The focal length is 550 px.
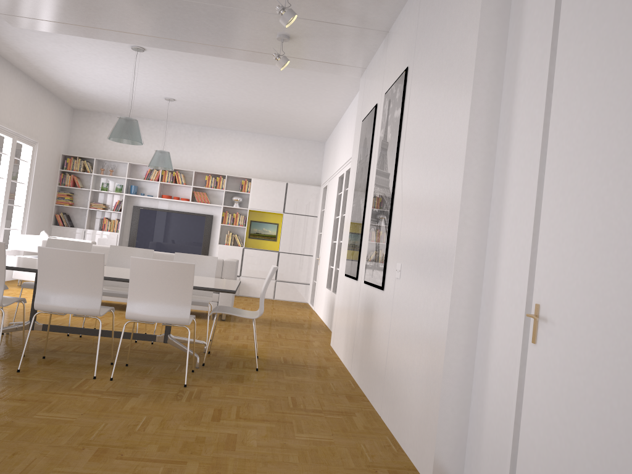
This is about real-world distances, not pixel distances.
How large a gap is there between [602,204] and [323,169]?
32.6 ft

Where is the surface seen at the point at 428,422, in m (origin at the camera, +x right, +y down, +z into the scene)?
(0.60, 1.05, 2.91)

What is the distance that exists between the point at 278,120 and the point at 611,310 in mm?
9127

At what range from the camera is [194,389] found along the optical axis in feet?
13.3

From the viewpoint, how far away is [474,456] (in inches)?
106

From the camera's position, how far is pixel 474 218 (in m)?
2.83

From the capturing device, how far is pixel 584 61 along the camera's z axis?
208 centimetres

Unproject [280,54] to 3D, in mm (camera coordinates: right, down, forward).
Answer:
(-408, -1974, 6298)

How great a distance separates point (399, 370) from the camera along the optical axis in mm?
3582

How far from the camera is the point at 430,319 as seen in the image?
3.08m

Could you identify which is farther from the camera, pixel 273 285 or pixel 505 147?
pixel 273 285

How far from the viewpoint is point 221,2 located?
16.8 feet

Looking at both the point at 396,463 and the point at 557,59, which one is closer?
the point at 557,59

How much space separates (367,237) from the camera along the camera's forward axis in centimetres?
517

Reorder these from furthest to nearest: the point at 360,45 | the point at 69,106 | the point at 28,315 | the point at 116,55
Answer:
the point at 69,106
the point at 116,55
the point at 28,315
the point at 360,45

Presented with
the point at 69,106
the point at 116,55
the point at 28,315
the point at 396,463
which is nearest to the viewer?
the point at 396,463

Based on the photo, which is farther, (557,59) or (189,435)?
(189,435)

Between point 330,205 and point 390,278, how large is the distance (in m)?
5.70

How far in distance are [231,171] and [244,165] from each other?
32 centimetres

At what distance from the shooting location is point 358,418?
382 cm

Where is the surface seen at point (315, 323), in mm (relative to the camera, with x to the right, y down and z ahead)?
(-5, 1522, 8537)

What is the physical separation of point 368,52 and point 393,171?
2152 mm

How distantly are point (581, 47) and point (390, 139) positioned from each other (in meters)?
2.51
